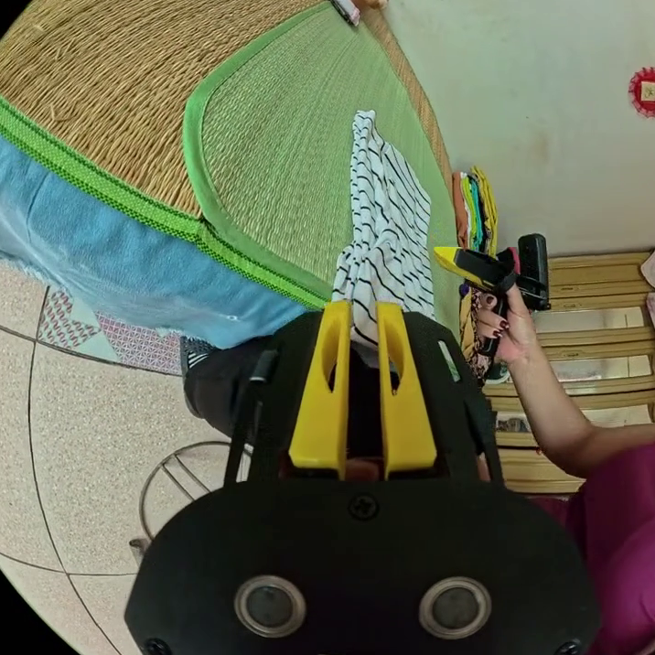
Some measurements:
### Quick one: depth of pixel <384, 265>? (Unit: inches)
Maybe 10.6in.

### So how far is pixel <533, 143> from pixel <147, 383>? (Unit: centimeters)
The distance is about 158.2cm.

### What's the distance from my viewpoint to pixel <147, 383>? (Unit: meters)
Approximately 0.526m.

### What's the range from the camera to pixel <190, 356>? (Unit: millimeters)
572mm.

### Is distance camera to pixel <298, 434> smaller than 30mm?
no

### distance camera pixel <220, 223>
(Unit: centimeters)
14.4cm from the camera.

